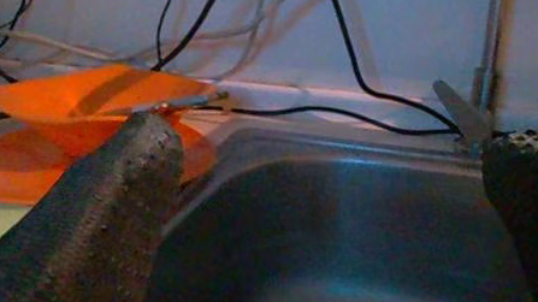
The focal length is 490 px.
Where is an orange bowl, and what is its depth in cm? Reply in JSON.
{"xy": [65, 107], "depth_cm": 49.4}
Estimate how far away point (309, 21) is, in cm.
54.3
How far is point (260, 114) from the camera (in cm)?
58.2
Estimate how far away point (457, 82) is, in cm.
51.5
